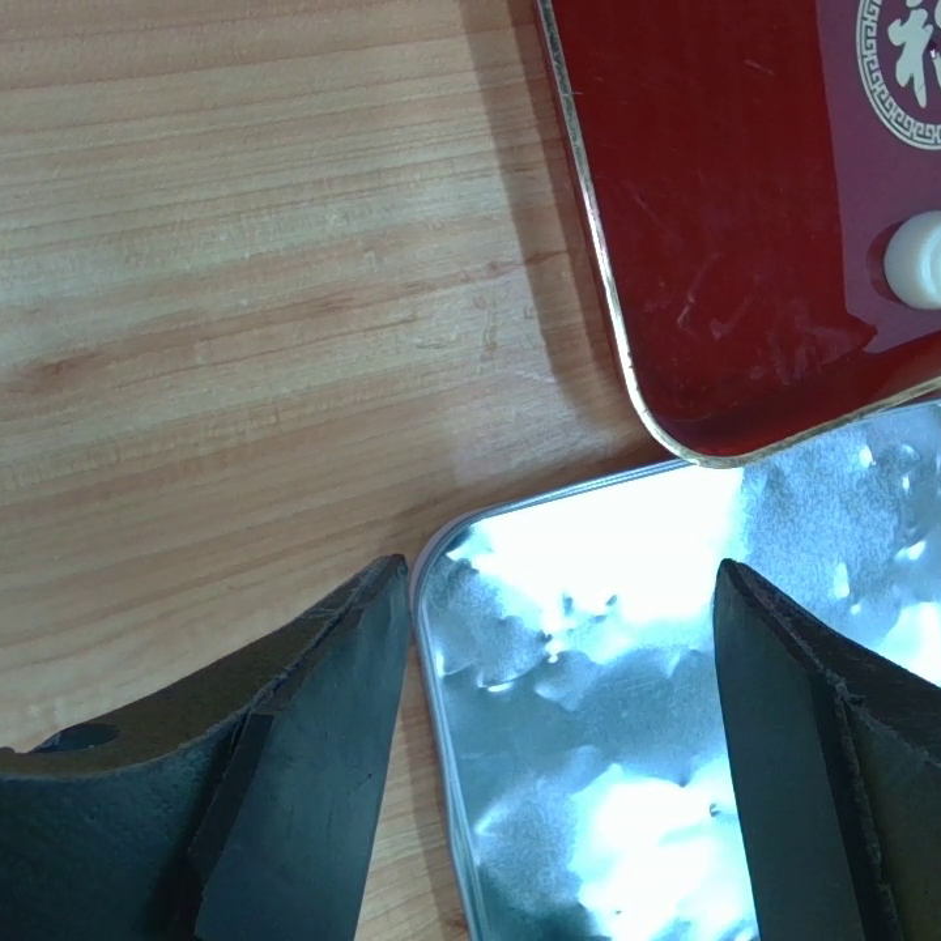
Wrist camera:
Q: If a marble started at the red tray at (759,148) and rolled straight toward the left edge of the photo, would it cross the photo's centre line?
A: yes
Q: A person stands in front of the camera, facing it. Which of their hands, right or left, is farther from the red tray at (759,148)?
A: right
